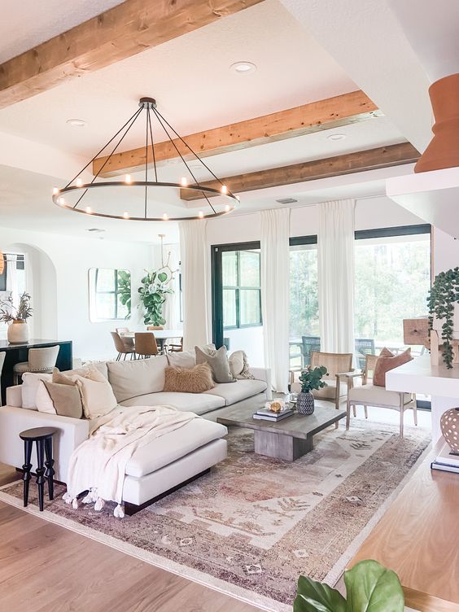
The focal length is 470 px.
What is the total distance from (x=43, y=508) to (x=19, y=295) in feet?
24.3

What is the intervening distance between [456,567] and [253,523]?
83.3 inches

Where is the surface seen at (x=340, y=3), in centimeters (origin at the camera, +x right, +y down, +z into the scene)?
(36, -98, 151)

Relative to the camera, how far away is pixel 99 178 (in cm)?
557

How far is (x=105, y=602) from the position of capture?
230cm

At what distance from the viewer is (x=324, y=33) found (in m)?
1.70

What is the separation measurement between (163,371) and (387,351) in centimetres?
258

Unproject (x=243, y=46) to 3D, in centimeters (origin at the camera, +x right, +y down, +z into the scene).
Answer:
(9, -168, 302)

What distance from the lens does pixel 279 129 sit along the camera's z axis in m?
4.12

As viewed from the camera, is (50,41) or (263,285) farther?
(263,285)

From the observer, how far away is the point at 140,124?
4.32 metres

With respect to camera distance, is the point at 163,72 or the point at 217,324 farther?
the point at 217,324

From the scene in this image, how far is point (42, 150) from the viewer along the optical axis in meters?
4.94

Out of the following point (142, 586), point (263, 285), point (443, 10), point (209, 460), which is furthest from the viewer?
point (263, 285)

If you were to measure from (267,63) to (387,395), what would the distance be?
10.9ft

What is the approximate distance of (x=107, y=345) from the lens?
10.8m

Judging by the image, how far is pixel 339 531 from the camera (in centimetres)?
296

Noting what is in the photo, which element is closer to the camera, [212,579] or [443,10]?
[443,10]

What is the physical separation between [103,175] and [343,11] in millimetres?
4300

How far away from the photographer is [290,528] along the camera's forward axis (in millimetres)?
3002

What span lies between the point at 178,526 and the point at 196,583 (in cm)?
61

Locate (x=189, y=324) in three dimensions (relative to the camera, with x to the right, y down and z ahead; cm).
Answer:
(-71, 32, 821)

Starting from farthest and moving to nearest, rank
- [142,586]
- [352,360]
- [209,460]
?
1. [352,360]
2. [209,460]
3. [142,586]
